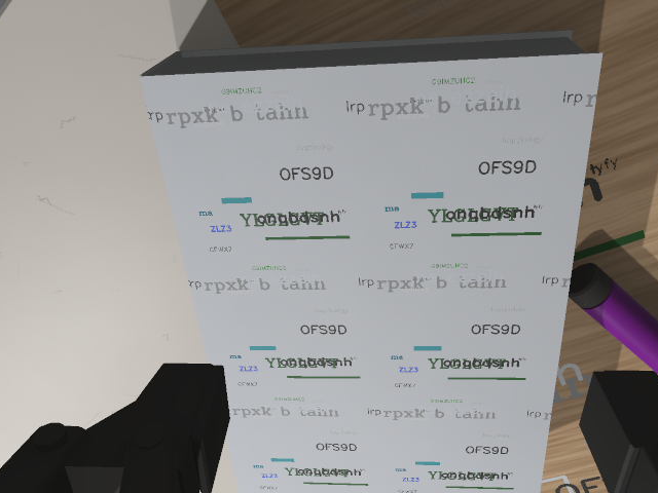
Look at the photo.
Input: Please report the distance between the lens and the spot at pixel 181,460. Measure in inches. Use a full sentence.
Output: The camera is separated from the spot at pixel 181,460 by 3.5 in.
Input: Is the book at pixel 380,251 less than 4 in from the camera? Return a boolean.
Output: false
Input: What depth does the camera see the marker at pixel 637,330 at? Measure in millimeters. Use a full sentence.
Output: From the viewpoint of this photo, the marker at pixel 637,330 is 225 mm away.
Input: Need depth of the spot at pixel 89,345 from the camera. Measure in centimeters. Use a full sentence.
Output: The range from the camera to the spot at pixel 89,345 is 28.3 cm.
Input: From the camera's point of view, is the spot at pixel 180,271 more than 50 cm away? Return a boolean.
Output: false
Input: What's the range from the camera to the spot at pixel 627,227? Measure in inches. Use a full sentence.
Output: The z-distance from the camera to the spot at pixel 627,227 is 8.7 in.
